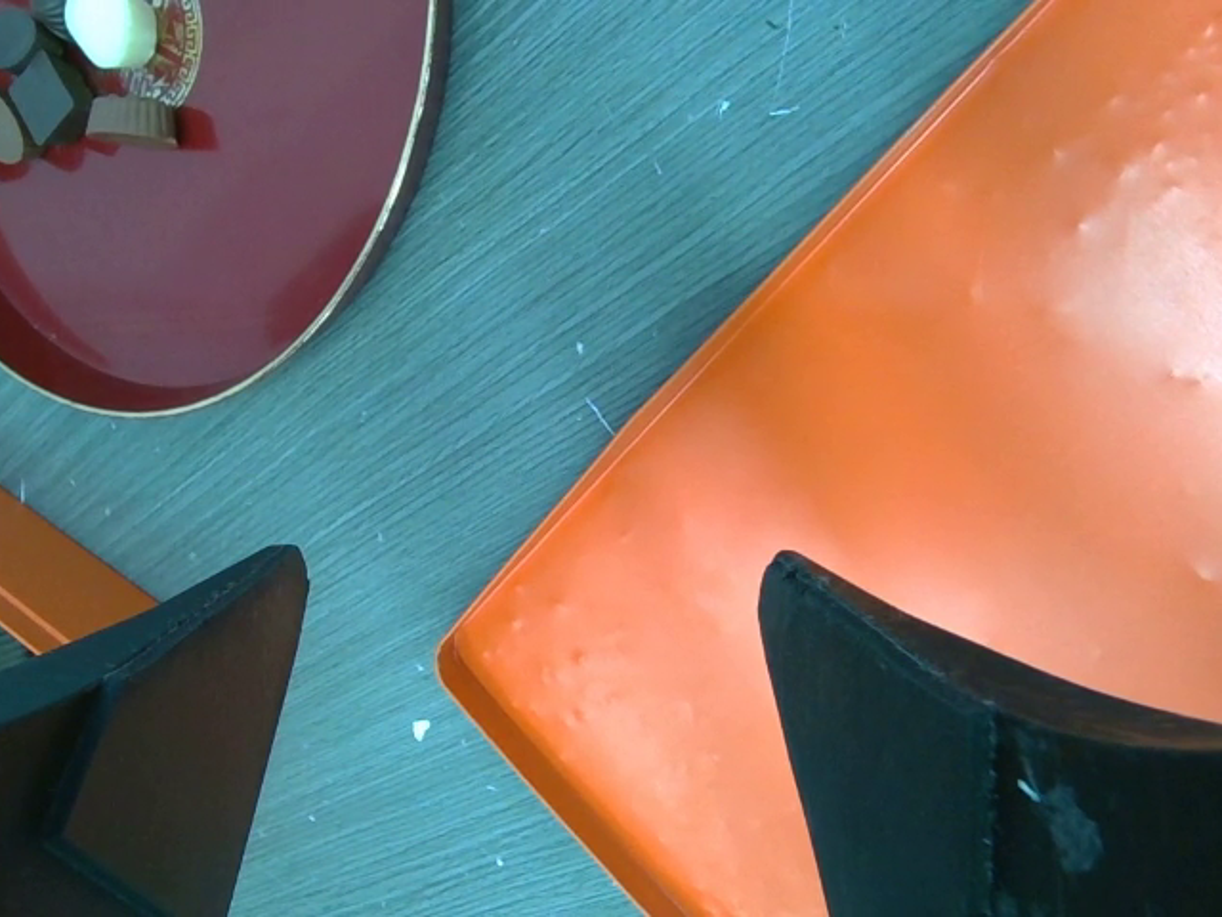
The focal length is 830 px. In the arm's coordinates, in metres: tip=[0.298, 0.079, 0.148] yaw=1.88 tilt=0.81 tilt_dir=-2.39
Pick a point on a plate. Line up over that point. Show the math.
Plate: pixel (144, 268)
Spot straight below the gripper: (701, 463)
Error right in the image ≈ -0.237 m
Error up in the image ≈ 0.069 m
Image right, in the arm's axes = (cos(yaw), sin(yaw)) = (cos(1.88), sin(1.88)) = (-0.304, 0.953)
Image up, in the arm's axes = (-sin(yaw), cos(yaw)) = (-0.953, -0.304)
Move = error right × image right + error up × image up = -0.237 × (-0.304, 0.953) + 0.069 × (-0.953, -0.304) = (0.006, -0.247) m
Target = tip + move = (0.298, 0.079) + (0.006, -0.247) = (0.304, -0.168) m
Length of the move = √(0.006² + (-0.247)²) = 0.247 m
Already lined up (within 0.02 m)? 0.247 ≥ 0.02, so no
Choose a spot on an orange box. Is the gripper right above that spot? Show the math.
Orange box: pixel (1014, 409)
Spot straight below the gripper: (701, 463)
Error right in the image ≈ 0.090 m
Error up in the image ≈ 0.021 m
Image right, in the arm's axes = (cos(yaw), sin(yaw)) = (cos(1.88), sin(1.88)) = (-0.304, 0.953)
Image up, in the arm's axes = (-sin(yaw), cos(yaw)) = (-0.953, -0.304)
Move = error right × image right + error up × image up = 0.090 × (-0.304, 0.953) + 0.021 × (-0.953, -0.304) = (-0.047, 0.079) m
Target = tip + move = (0.298, 0.079) + (-0.047, 0.079) = (0.251, 0.158) m
Length of the move = √((-0.047)² + 0.079²) = 0.092 m
Lined up (within 0.02 m)? 0.092 ≥ 0.02, so no
